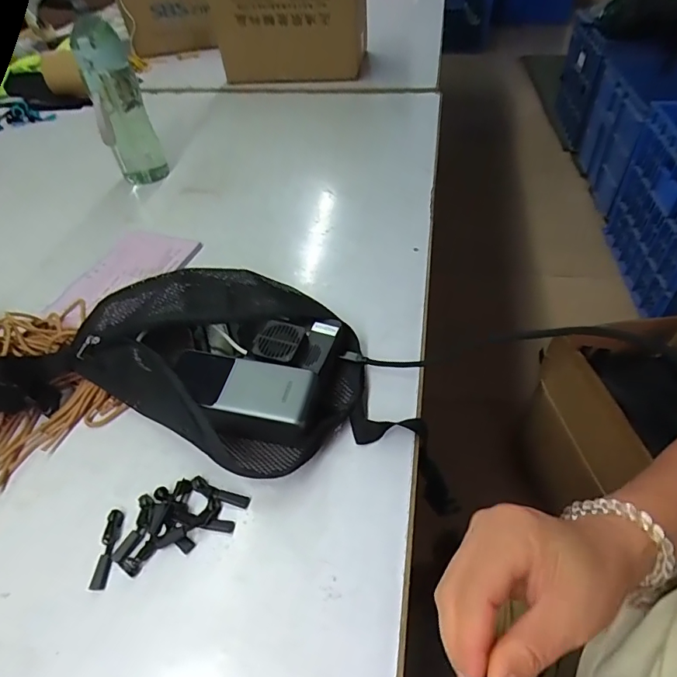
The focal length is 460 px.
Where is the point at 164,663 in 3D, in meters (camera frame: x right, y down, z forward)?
(-0.114, 0.213, 0.303)

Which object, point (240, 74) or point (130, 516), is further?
point (240, 74)

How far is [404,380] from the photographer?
446 millimetres

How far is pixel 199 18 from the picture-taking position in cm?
104.9

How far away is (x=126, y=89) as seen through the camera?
61.8cm

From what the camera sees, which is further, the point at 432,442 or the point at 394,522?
the point at 432,442

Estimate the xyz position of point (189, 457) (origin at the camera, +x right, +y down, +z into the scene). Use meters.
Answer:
(-0.129, 0.104, 0.403)

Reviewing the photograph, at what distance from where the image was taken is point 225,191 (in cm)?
73.3

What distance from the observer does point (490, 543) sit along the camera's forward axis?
0.235m

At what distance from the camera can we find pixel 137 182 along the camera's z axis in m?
0.744

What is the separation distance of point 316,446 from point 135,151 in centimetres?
57.1

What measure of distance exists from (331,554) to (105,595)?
6.36 inches

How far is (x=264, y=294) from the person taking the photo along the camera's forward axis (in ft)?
1.600

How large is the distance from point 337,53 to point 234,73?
240 mm

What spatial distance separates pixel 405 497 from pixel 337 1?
2.751 ft

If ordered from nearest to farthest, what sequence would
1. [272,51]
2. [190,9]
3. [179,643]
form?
[179,643], [272,51], [190,9]

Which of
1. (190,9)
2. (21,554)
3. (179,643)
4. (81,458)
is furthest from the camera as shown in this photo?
(190,9)

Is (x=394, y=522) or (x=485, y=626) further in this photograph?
(x=394, y=522)

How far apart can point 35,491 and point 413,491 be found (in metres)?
0.313

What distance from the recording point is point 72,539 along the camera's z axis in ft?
1.180

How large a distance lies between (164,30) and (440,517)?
3.912 feet

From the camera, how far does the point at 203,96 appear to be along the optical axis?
38.35 inches

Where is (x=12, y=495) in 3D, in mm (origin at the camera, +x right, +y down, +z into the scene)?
(-269, 130, 388)
